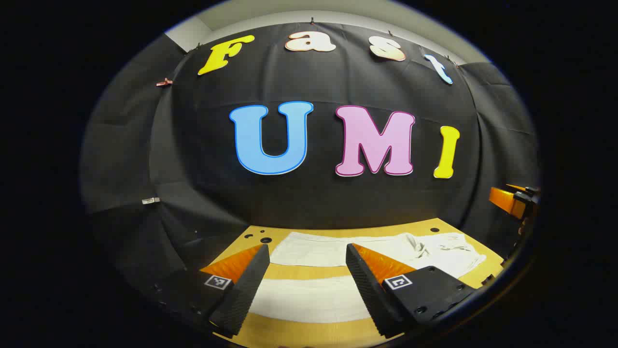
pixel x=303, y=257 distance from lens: 500 mm
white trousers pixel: x=338, y=251
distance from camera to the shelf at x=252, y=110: can't see any shelf
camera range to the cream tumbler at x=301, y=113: can't see any cream tumbler
